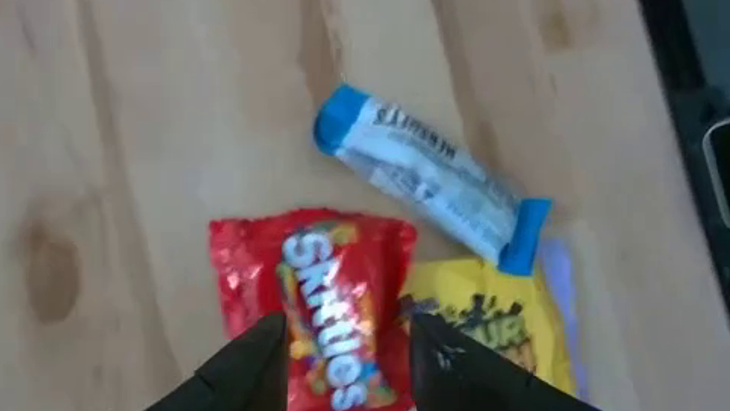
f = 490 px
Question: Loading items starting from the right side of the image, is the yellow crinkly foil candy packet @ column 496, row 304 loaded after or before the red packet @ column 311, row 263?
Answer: Before

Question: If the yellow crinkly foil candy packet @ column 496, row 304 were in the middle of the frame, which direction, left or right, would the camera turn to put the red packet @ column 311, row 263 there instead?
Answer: Left

